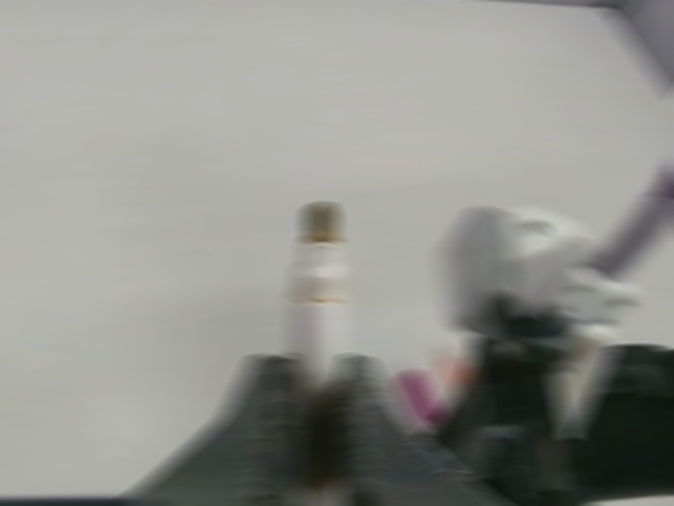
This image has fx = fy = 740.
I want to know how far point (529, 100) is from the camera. 79.6 cm
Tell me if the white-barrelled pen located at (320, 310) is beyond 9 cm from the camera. yes
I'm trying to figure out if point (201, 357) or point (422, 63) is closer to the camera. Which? point (201, 357)
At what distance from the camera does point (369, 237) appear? 61.1 cm
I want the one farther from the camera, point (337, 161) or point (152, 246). point (337, 161)
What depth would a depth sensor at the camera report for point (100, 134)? 57.5 cm
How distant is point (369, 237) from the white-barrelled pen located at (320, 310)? 49.0 cm
